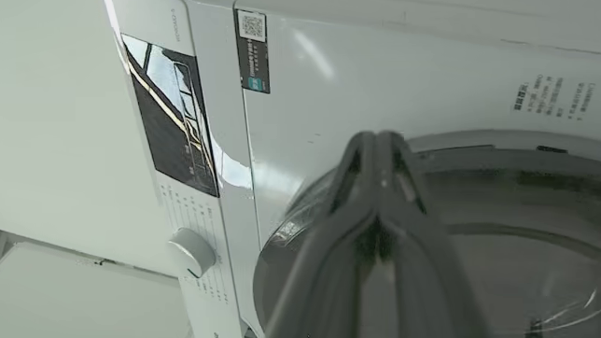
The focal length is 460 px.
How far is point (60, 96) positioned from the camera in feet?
4.512

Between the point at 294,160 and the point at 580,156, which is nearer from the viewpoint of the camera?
the point at 580,156

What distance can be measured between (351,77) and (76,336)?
1.683 metres

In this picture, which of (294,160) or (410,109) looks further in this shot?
(294,160)

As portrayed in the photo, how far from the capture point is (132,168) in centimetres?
147.1

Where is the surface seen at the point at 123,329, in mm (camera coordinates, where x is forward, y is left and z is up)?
(1698, 582, -529)

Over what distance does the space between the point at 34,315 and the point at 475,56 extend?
1875 mm

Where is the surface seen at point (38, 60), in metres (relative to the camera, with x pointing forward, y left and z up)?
(1.310, 0.694, 0.295)

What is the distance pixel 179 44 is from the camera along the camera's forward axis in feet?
1.183

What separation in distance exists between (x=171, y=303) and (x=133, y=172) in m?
0.530

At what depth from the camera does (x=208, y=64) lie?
1.183 feet

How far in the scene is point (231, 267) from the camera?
0.530 metres

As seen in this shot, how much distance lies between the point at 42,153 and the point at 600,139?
163.9 centimetres

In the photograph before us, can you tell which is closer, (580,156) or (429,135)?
(580,156)

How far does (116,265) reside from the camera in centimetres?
186.3

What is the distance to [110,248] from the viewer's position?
6.034ft

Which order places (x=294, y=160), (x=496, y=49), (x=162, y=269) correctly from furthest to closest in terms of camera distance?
1. (x=162, y=269)
2. (x=294, y=160)
3. (x=496, y=49)

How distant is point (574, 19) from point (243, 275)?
0.410 metres

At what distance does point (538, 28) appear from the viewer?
273 millimetres

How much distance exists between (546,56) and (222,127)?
0.842 feet

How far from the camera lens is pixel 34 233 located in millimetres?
1940

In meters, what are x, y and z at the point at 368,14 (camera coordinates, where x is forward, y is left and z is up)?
(0.294, -0.044, 0.103)

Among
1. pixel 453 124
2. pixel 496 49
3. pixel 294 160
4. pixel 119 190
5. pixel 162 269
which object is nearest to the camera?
pixel 496 49
